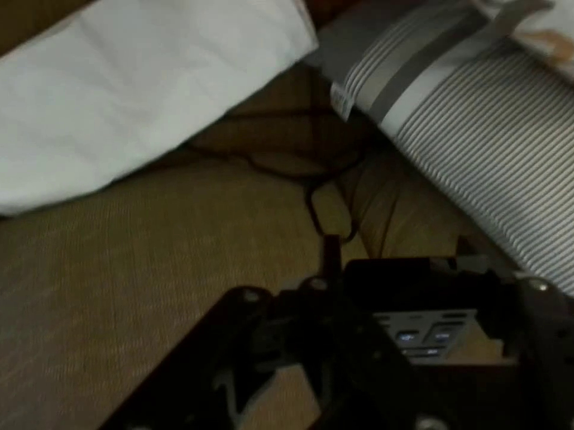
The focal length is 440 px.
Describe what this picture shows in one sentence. A dark gripper is in front of a brown couch with cushions, a dark cord, and a grey device with buttons partly hidden behind the gripper.
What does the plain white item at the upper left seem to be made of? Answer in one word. Fabric
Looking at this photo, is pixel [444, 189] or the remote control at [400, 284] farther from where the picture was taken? Out of pixel [444, 189] and the remote control at [400, 284], the one further from the camera is pixel [444, 189].
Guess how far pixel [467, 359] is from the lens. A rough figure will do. The estimated depth of pixel [467, 359] from the camera is 55 cm.
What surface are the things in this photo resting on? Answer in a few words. A brown fabric couch
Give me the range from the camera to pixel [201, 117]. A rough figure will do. The range from the camera to pixel [201, 117] is 59 cm.
